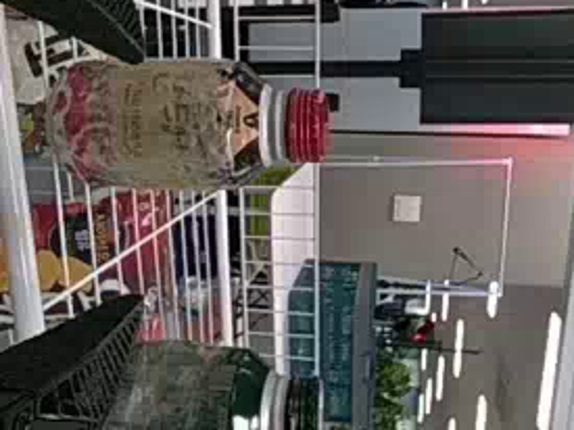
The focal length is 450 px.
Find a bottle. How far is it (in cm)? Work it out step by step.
Pixel: (161, 124)
Endpoints: (46, 124), (326, 124)
Size in the image = 326 − 46 = 280 px
Actual size ≈ 13.4 cm
Distance from the camera = focal length × actual size / size in the image = 450 × 13.4 / 280 = 21.5 cm
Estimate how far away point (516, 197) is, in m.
2.03
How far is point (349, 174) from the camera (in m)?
2.17
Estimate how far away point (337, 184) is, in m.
2.19
